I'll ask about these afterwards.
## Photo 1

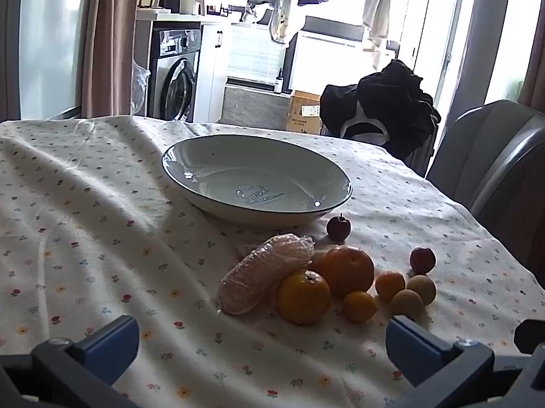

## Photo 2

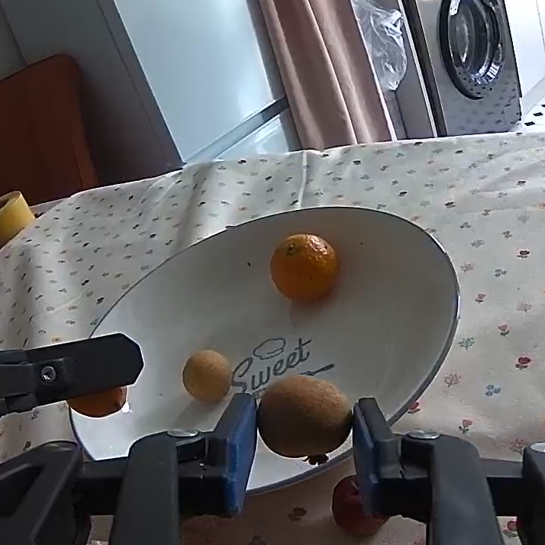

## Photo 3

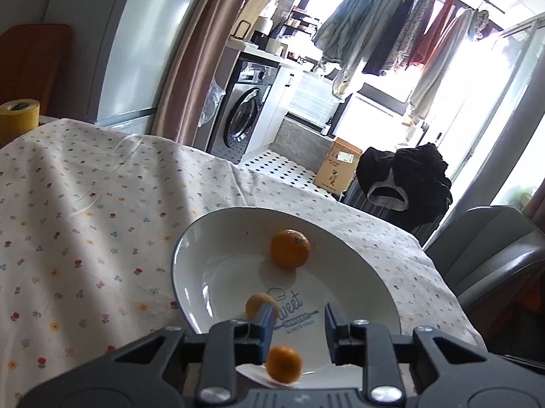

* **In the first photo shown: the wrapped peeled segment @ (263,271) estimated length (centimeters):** 8.1
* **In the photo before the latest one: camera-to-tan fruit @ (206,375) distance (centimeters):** 27.7
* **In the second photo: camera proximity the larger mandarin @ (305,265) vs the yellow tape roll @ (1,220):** larger mandarin
